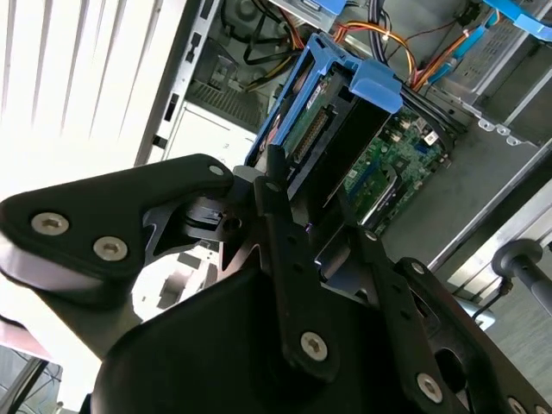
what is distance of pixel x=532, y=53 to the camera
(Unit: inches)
approximately 16.0 inches
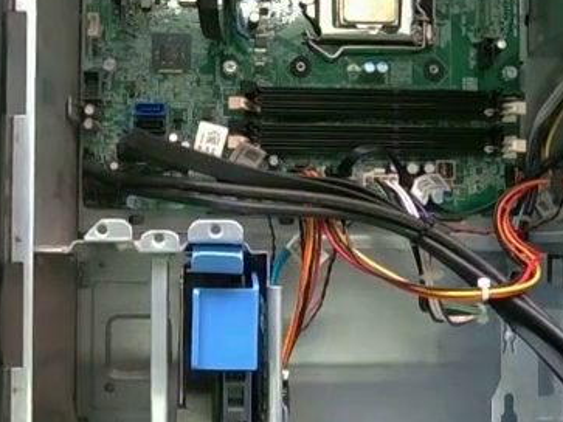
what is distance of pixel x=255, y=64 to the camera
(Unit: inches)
approximately 13.4 inches
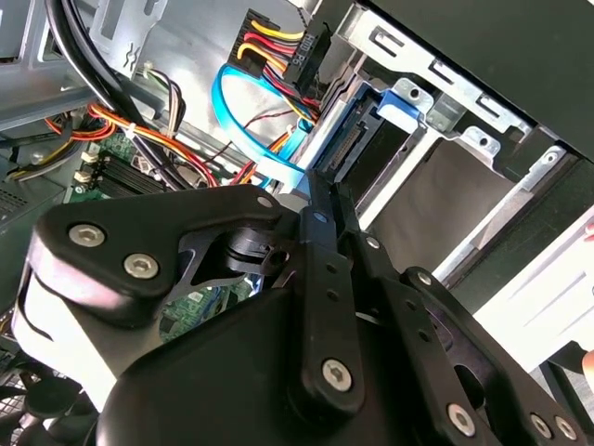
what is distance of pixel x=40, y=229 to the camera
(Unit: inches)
approximately 2.7 inches
